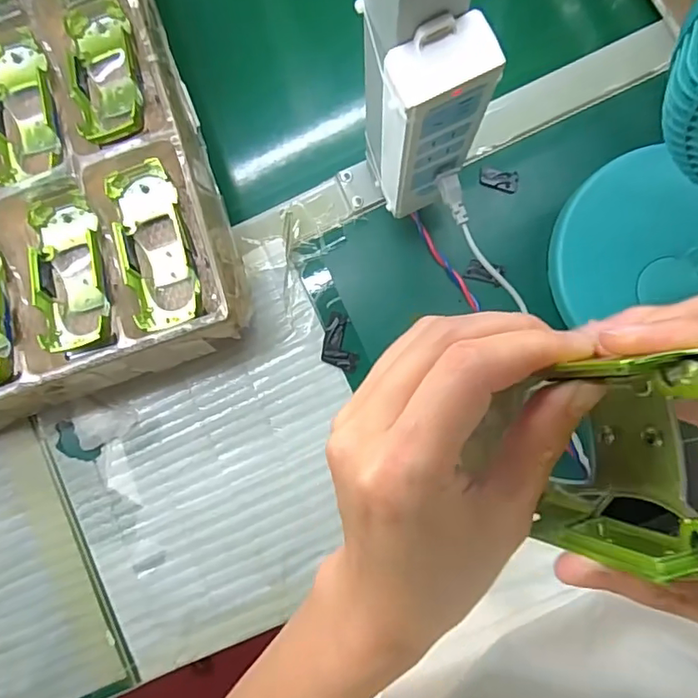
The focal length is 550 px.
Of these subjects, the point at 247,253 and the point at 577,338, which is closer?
the point at 577,338

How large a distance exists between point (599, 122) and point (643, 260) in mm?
141

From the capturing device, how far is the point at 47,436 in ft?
1.631

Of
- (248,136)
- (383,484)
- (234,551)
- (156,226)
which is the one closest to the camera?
(383,484)

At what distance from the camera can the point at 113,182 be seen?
425 millimetres

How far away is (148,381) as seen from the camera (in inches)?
19.49

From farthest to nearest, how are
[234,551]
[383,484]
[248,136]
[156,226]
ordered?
1. [248,136]
2. [234,551]
3. [156,226]
4. [383,484]

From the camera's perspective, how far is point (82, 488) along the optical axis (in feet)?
1.635

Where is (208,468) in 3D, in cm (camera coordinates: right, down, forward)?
(-12.7, 10.7, 49.0)

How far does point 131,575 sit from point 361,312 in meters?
0.314

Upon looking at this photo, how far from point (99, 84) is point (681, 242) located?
1.626 ft

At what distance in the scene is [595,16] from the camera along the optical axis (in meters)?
0.570

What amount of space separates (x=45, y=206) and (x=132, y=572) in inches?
12.91

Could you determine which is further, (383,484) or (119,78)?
(119,78)

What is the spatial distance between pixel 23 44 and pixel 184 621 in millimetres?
517

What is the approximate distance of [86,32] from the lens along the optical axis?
453 millimetres

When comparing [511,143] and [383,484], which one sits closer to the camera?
[383,484]

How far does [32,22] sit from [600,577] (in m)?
0.531

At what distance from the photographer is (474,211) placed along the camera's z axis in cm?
49.2

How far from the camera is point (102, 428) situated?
1.617 ft

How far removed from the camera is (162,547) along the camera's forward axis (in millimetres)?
490

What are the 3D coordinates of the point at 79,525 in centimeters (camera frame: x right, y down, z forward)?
(-24.7, 16.1, 49.6)

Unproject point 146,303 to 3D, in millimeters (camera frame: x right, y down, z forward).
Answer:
(-162, -36, 427)
